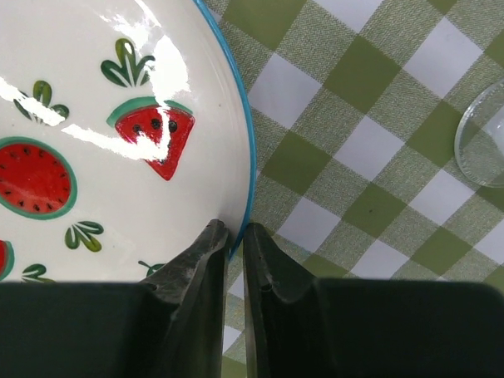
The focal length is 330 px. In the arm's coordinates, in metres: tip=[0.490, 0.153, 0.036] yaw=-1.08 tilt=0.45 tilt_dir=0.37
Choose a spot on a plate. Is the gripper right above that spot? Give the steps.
Plate: pixel (78, 114)
Going straight down, the gripper lands at: (235, 223)
Error right in the image ≈ -0.063 m
Error up in the image ≈ 0.051 m
Image right, in the arm's axes = (cos(yaw), sin(yaw)) = (cos(-1.08), sin(-1.08)) = (0.471, -0.882)
Image up, in the arm's axes = (-sin(yaw), cos(yaw)) = (0.882, 0.471)
Move = error right × image right + error up × image up = -0.063 × (0.471, -0.882) + 0.051 × (0.882, 0.471) = (0.015, 0.080) m
New position = tip + move = (0.490, 0.153) + (0.015, 0.080) = (0.505, 0.233) m
Distance to move = √(0.015² + 0.080²) = 0.081 m
Lined up (within 0.02 m)? 0.081 ≥ 0.02, so no
